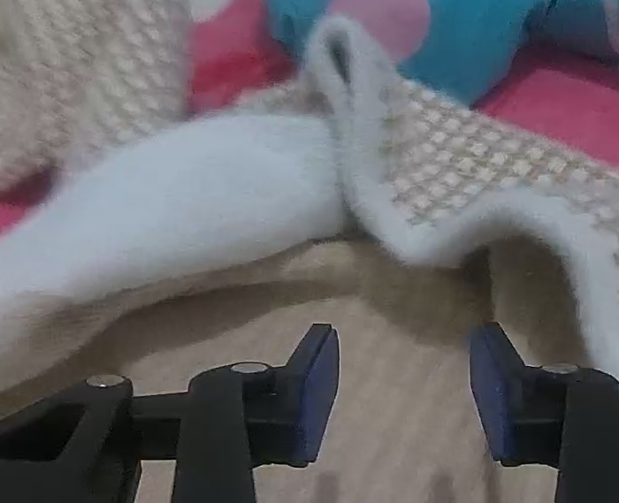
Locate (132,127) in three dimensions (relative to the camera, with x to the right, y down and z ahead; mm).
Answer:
(-90, -60, 317)

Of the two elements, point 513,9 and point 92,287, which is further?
point 513,9

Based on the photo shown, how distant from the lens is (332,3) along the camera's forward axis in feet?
1.186

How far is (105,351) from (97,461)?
20.5cm

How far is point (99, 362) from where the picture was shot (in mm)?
268

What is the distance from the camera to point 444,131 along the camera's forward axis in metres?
0.279

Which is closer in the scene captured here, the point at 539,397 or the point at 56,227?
the point at 539,397

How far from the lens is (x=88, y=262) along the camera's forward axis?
0.245m

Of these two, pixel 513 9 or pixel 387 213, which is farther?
pixel 513 9

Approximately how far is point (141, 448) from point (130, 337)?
189 mm

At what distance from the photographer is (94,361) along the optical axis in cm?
26.8

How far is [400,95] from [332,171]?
0.045 m

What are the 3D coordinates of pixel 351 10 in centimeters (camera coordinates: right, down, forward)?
(2.2, -13.7, 35.8)

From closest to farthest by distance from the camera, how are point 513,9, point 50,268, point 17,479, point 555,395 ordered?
point 17,479, point 555,395, point 50,268, point 513,9

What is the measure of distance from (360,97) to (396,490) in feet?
0.526

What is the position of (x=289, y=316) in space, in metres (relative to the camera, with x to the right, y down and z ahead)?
(-0.009, 0.027, 0.273)

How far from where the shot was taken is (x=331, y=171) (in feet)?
0.956

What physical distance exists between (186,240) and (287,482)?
0.335 ft

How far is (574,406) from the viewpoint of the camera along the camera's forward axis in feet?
0.277

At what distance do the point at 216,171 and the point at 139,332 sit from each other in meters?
0.076

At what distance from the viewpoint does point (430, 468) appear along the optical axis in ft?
0.728

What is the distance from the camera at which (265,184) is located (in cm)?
28.2

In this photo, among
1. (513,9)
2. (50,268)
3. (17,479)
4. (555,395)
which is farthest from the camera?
(513,9)
